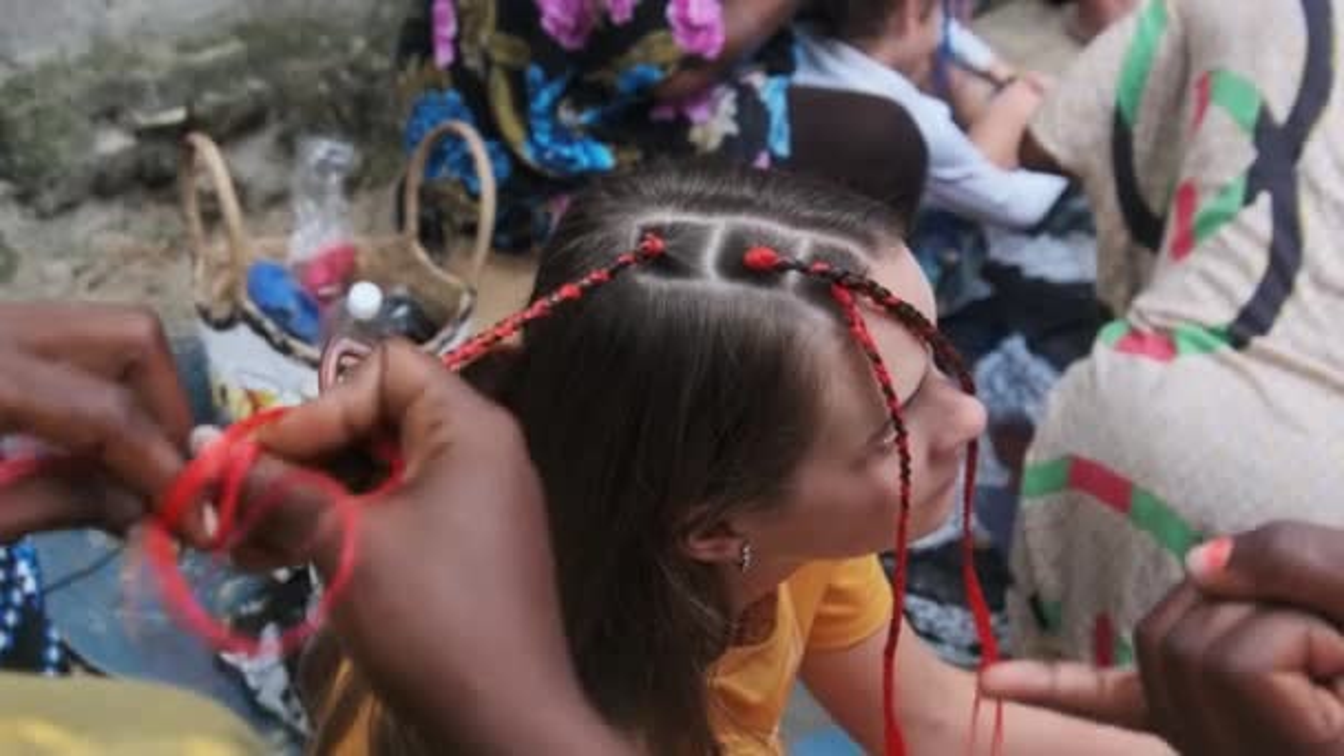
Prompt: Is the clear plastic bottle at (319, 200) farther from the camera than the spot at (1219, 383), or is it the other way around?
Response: For the clear plastic bottle at (319, 200) versus the spot at (1219, 383), the deeper object is the clear plastic bottle at (319, 200).

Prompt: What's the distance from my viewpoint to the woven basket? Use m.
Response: The photo places the woven basket at a depth of 2.16 metres.

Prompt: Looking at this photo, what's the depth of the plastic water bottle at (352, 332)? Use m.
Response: The camera is separated from the plastic water bottle at (352, 332) by 1.96 metres.

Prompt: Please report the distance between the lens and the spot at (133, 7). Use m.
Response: The depth of the spot at (133, 7) is 2.43 metres.

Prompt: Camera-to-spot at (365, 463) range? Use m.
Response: In this image, the depth of the spot at (365, 463) is roughly 1.21 metres.

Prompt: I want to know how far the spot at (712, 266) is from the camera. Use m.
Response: The camera depth at the spot at (712, 266) is 1.41 metres.

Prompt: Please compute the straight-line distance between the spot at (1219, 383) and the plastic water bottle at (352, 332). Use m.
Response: The distance of the spot at (1219, 383) from the plastic water bottle at (352, 332) is about 0.65 metres.

